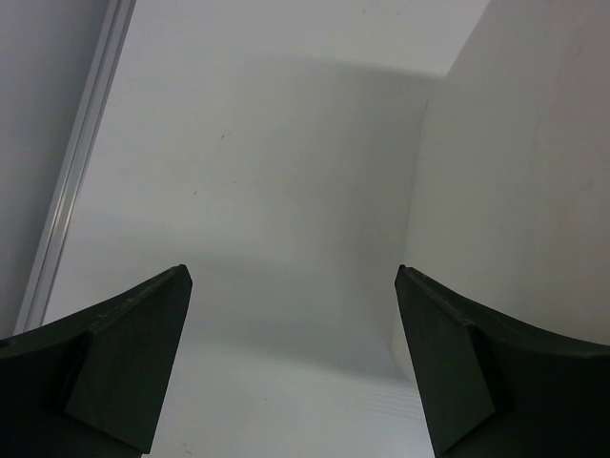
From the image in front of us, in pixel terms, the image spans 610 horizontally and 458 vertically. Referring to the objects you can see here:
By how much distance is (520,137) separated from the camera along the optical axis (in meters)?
0.146

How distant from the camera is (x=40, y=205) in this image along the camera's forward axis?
0.439 metres

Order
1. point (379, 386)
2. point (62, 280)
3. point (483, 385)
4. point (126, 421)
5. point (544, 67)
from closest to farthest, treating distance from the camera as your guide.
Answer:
point (483, 385) → point (126, 421) → point (544, 67) → point (379, 386) → point (62, 280)

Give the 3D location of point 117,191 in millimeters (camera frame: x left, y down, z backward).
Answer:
(199, -39, -387)

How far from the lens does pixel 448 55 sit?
38.7 centimetres

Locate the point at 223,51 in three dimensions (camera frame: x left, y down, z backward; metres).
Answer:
(0.092, -0.192, -0.401)

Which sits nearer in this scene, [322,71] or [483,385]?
[483,385]

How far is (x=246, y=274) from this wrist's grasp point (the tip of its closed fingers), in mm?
227

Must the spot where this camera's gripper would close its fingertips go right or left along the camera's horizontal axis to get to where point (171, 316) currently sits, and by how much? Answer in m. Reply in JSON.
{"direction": "left", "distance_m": 0.042}

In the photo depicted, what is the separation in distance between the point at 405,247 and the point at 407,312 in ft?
0.775

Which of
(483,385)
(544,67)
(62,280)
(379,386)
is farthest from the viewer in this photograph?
(62,280)

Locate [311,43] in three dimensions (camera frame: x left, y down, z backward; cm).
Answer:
(-0.3, -19.8, -39.6)

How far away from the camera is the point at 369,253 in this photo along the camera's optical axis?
36.5cm

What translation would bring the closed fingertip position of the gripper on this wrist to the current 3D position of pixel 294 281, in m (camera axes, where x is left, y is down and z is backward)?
(0.007, 0.033, -0.216)

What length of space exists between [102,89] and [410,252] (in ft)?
1.251

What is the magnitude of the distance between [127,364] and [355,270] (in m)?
0.280

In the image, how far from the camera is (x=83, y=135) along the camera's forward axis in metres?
0.417

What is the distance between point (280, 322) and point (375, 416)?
4.86 inches

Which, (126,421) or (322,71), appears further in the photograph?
(322,71)

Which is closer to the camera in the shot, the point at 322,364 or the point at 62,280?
the point at 322,364

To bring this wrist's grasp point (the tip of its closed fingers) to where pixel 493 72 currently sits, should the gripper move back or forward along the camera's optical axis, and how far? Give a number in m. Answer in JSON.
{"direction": "forward", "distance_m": 0.040}

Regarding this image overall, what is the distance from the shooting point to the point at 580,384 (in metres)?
0.050

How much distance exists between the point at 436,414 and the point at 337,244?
26.4 cm

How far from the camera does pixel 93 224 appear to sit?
38.4 cm

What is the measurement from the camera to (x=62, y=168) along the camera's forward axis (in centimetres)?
42.5

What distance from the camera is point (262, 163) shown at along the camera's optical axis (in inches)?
15.04

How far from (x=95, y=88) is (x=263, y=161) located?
226mm
